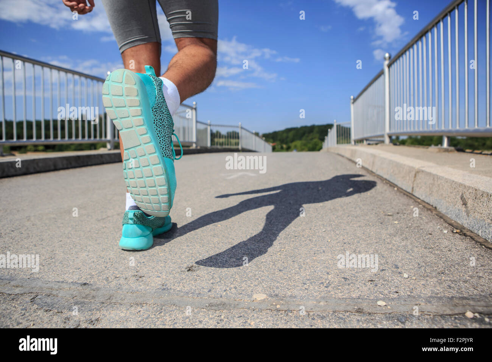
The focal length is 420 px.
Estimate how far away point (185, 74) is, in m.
0.89
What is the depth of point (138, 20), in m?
1.05
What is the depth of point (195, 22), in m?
0.98
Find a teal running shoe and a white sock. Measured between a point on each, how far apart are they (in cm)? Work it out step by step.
Teal running shoe: pixel (144, 138), depth ≈ 79.6 cm
White sock: pixel (170, 95), depth ≈ 84.8 cm
Difference in the image plane ≈ 10.1 cm
Depth difference = 84.8 - 79.6 = 5.2 cm
Straight-line distance = sqrt(difference in the image plane^2 + depth difference^2) = sqrt(10.1^2 + 5.2^2) = 11.4 cm
